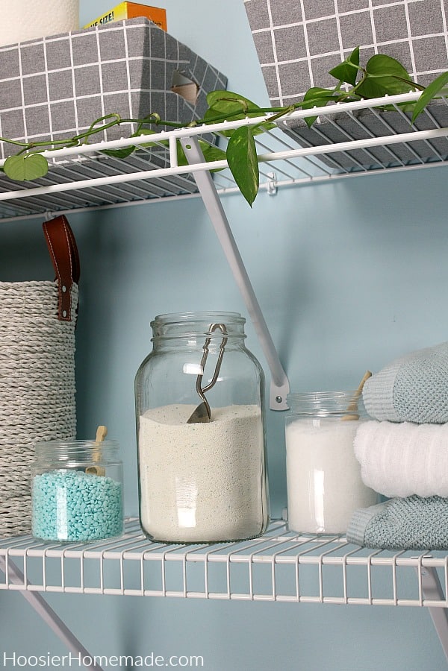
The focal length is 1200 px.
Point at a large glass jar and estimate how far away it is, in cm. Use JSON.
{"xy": [198, 443], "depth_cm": 127.4}
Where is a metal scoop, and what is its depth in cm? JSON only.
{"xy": [204, 405], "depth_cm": 130.1}
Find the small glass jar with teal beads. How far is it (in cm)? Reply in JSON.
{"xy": [77, 490], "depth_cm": 133.5}
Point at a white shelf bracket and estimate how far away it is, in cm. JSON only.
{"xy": [238, 273], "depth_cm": 136.2}
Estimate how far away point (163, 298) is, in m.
1.557
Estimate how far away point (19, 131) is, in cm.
138.4
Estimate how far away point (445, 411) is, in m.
1.192
